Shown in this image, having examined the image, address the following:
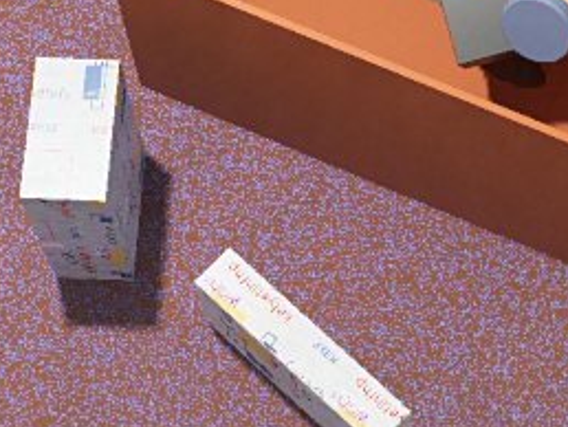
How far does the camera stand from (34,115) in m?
1.37

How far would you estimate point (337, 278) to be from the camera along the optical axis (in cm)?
150.1

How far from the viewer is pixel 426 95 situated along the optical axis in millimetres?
1331

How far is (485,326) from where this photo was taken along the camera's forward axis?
148.2 cm

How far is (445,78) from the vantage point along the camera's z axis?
155.3 centimetres

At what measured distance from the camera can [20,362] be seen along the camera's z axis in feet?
4.88

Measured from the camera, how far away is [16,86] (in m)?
1.57
